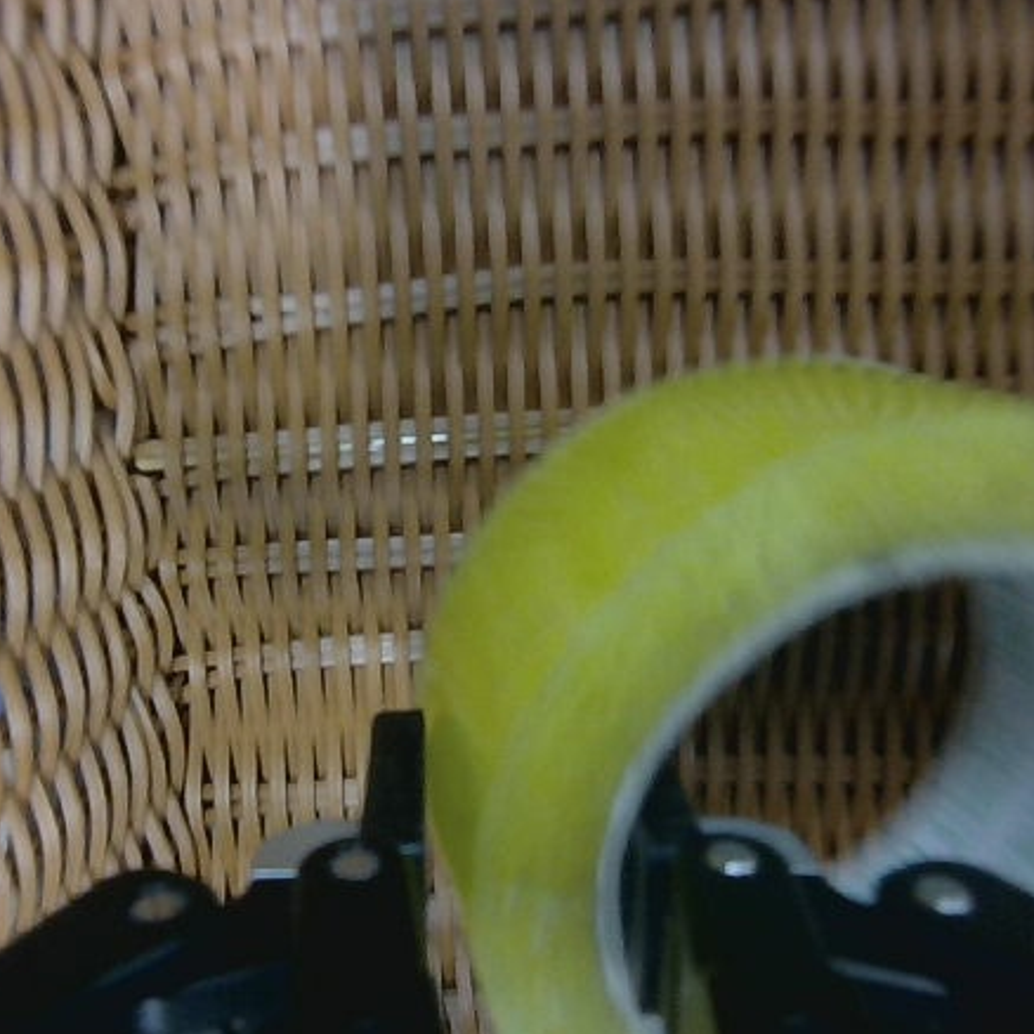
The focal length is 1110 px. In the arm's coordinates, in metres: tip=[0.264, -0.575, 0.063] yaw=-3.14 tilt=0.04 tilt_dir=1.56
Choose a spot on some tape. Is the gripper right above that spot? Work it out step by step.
Tape: pixel (607, 567)
Where the gripper would land: (514, 783)
Offset right in the image ≈ 0.012 m
Offset up in the image ≈ 0.035 m
Image right, in the arm's axes = (cos(yaw), sin(yaw)) = (cos(-3.14), sin(-3.14)) = (-1.000, -0.002)
Image up, in the arm's axes = (-sin(yaw), cos(yaw)) = (0.002, -1.000)
Move = offset right · image right + offset up · image up = 0.012 · (-1.000, -0.002) + 0.035 · (0.002, -1.000) = (-0.012, -0.035) m
New position = tip + move = (0.264, -0.575) + (-0.012, -0.035) = (0.252, -0.610) m
Length of the move = √((-0.012)² + (-0.035)²) = 0.037 m
Lined up (within 0.02 m)? 0.037 ≥ 0.02, so no
